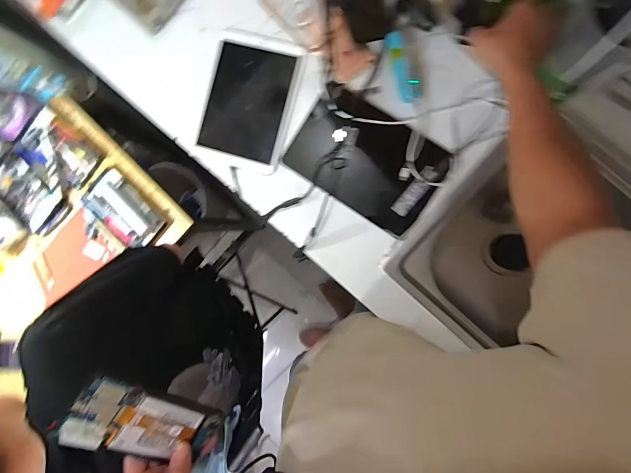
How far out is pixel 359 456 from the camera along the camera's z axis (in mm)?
300

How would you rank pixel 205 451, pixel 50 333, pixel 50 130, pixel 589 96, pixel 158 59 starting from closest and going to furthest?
pixel 205 451, pixel 50 333, pixel 589 96, pixel 158 59, pixel 50 130

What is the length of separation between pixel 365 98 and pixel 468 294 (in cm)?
45.9

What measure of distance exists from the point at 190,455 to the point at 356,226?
443mm

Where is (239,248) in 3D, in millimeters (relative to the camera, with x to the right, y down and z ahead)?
(-299, 50, 1398)

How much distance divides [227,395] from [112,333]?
24.5cm

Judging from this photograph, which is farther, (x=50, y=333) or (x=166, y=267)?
(x=166, y=267)

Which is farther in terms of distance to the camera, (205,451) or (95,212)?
(95,212)

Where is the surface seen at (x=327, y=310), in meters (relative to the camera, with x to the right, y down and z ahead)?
(0.048, 0.295, 1.410)

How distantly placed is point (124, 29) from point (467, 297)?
881 mm

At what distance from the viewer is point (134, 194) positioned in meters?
0.799

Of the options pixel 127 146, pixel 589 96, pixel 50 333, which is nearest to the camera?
pixel 50 333

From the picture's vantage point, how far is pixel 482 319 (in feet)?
2.483

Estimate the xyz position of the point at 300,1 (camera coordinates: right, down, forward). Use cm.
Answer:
(-2.8, -44.7, 68.3)

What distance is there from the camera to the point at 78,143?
2.637 ft

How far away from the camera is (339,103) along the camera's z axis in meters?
0.670

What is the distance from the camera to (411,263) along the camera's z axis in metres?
0.668

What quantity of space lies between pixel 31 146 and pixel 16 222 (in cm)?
17.6

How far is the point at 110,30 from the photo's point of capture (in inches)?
27.41

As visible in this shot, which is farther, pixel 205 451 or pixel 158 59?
pixel 158 59

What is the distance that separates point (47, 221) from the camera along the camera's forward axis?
0.813m

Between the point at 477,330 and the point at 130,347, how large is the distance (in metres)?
0.614

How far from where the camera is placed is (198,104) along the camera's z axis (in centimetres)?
69.1
